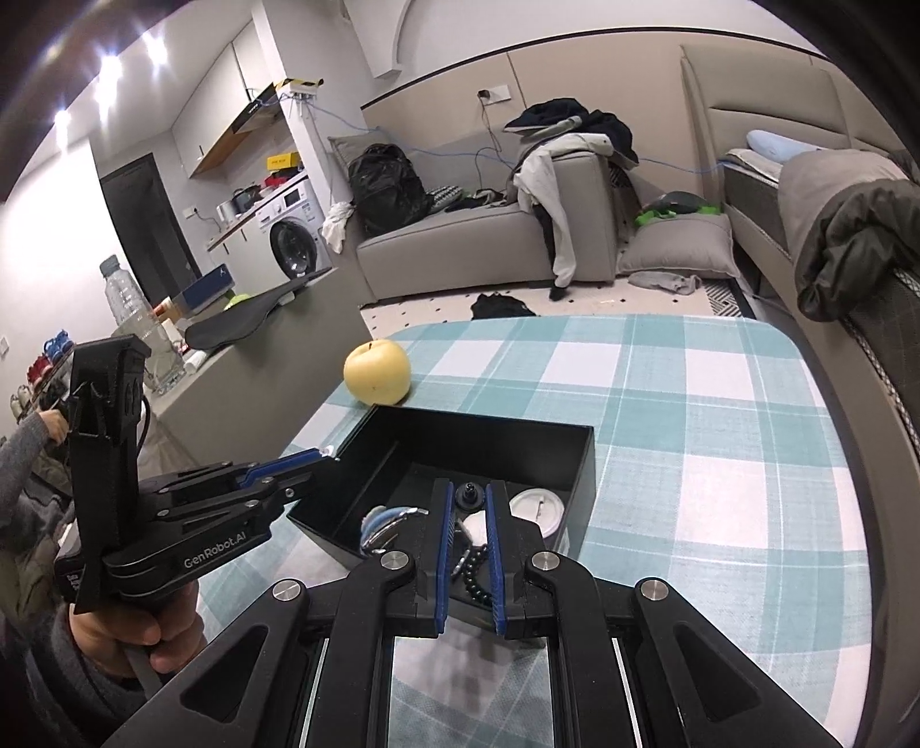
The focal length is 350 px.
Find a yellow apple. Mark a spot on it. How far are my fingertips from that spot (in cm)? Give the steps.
Where the fingertips would meet: at (474, 496), depth ≈ 12.9 cm
Yellow apple: at (378, 372), depth ≈ 35.4 cm
Ahead = object depth - fingertip depth = 35.4 - 12.9 = 22.5 cm
Right of the fingertips ≈ -9.6 cm
Down from the fingertips ≈ -6.3 cm
Distance = √(ahead² + right² + down²) = √(22.5² + (-9.6)² + (-6.3)²) = 25.3 cm
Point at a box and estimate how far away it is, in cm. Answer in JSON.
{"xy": [394, 455], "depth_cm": 29.3}
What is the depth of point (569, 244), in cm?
109.0
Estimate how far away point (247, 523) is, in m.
0.13
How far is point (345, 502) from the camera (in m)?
0.25
